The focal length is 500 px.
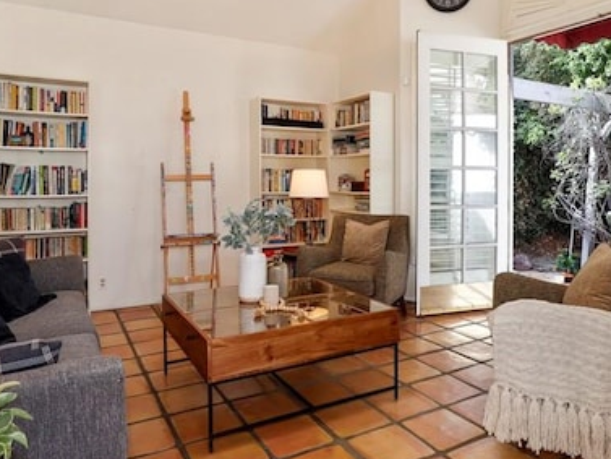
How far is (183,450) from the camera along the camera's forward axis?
86.0 inches

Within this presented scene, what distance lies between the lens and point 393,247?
157 inches

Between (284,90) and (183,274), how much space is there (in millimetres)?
2037

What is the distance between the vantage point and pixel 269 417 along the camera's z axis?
243cm

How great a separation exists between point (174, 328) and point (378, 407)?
109cm

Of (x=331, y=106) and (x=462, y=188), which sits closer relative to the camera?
(x=462, y=188)

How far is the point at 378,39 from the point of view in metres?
4.43

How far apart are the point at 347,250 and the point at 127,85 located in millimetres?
2378

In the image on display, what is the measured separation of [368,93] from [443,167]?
93cm

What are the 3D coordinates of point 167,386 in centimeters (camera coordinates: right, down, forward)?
(-72, 83, 281)

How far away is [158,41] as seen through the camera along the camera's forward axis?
442 cm

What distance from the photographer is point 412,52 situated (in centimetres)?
408

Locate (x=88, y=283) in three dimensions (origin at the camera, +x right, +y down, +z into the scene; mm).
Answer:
(-1785, 427, 4336)

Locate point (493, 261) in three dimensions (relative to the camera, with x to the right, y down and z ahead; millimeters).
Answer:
(1620, 273, 4216)

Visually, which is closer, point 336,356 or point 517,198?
point 336,356

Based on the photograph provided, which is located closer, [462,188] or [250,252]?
[250,252]

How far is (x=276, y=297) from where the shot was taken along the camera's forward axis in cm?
258

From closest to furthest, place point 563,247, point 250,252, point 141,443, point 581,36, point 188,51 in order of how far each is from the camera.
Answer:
point 141,443 → point 250,252 → point 581,36 → point 188,51 → point 563,247

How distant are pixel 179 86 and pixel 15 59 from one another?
1250mm

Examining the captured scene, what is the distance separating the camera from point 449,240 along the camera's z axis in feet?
13.5

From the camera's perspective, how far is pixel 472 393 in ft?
8.51

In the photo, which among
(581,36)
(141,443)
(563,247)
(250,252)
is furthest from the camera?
(563,247)

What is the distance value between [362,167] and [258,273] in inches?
94.6
